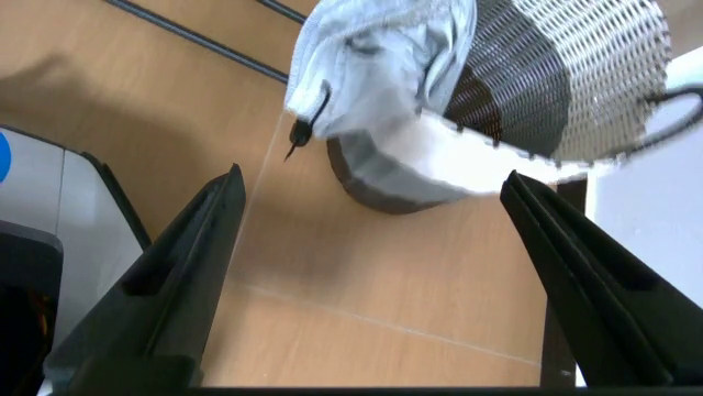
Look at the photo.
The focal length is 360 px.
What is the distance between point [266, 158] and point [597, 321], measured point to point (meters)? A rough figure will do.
0.64 meters.
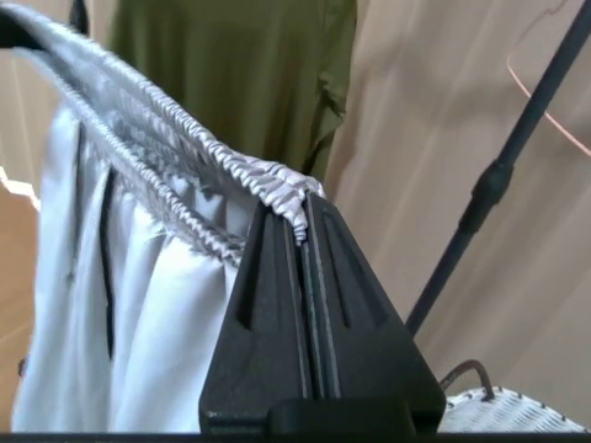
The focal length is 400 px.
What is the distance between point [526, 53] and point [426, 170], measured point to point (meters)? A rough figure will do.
0.22 meters.
